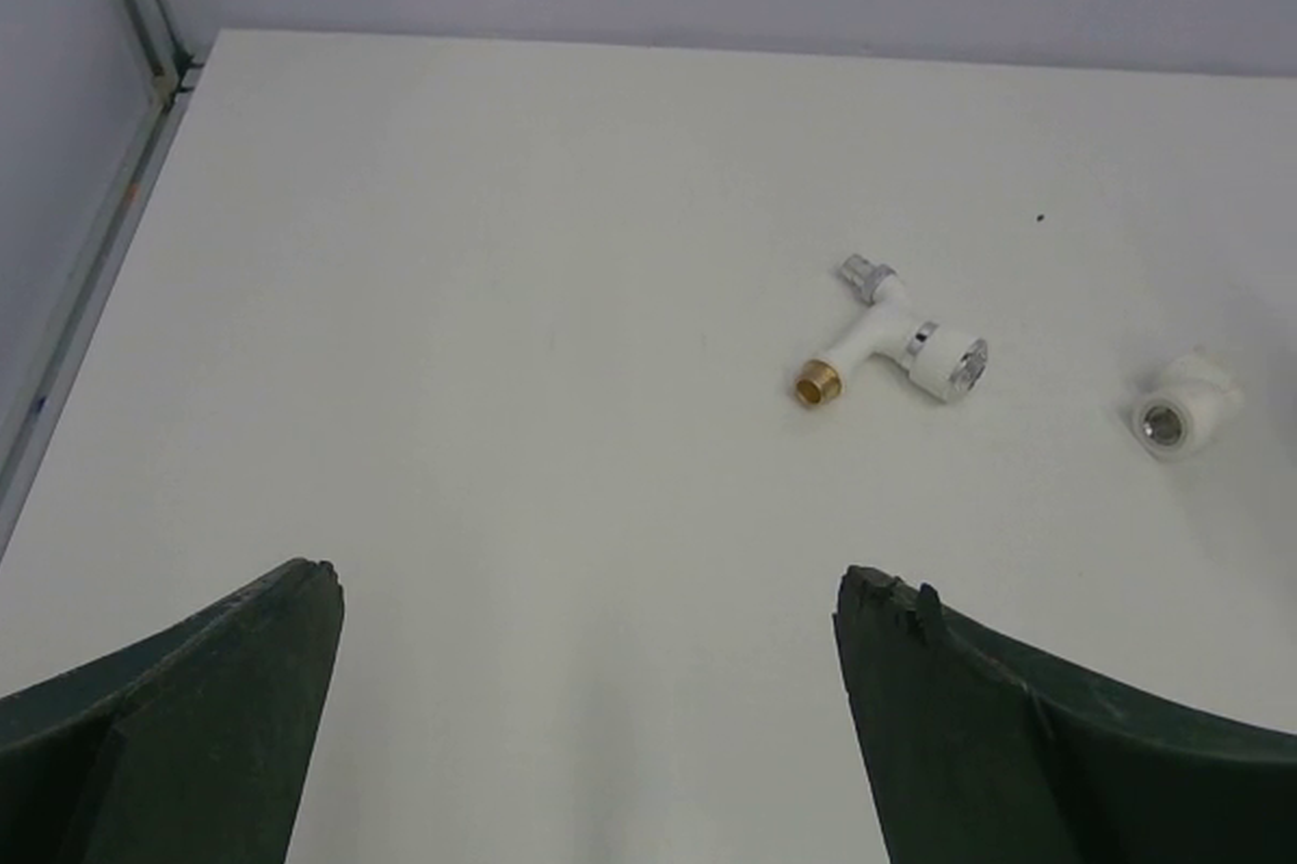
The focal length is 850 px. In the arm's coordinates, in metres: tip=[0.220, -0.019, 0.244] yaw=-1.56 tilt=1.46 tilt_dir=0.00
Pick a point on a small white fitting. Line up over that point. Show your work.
Small white fitting: pixel (1174, 421)
Spot straight below the gripper: (567, 839)
Gap right in the picture ≈ 0.319 m
Gap up in the picture ≈ 0.202 m
Picture right, in the arm's axes = (cos(yaw), sin(yaw)) = (cos(-1.56), sin(-1.56)) = (0.011, -1.000)
Picture up, in the arm's axes = (-sin(yaw), cos(yaw)) = (1.000, 0.011)
Move = gap right × picture right + gap up × picture up = 0.319 × (0.011, -1.000) + 0.202 × (1.000, 0.011) = (0.206, -0.317) m
Target = tip + move = (0.220, -0.019) + (0.206, -0.317) = (0.426, -0.336) m
Distance to move = √(0.206² + (-0.317)²) = 0.378 m
Lined up to begin with (within 0.02 m)? 0.378 ≥ 0.02, so no
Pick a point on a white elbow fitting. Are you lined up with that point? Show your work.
White elbow fitting: pixel (942, 360)
Spot straight below the gripper: (567, 839)
Gap right in the picture ≈ 0.196 m
Gap up in the picture ≈ 0.232 m
Picture right, in the arm's axes = (cos(yaw), sin(yaw)) = (cos(-1.56), sin(-1.56)) = (0.011, -1.000)
Picture up, in the arm's axes = (-sin(yaw), cos(yaw)) = (1.000, 0.011)
Move = gap right × picture right + gap up × picture up = 0.196 × (0.011, -1.000) + 0.232 × (1.000, 0.011) = (0.234, -0.193) m
Target = tip + move = (0.220, -0.019) + (0.234, -0.193) = (0.454, -0.212) m
Distance to move = √(0.234² + (-0.193)²) = 0.303 m
Lined up (within 0.02 m)? 0.303 ≥ 0.02, so no
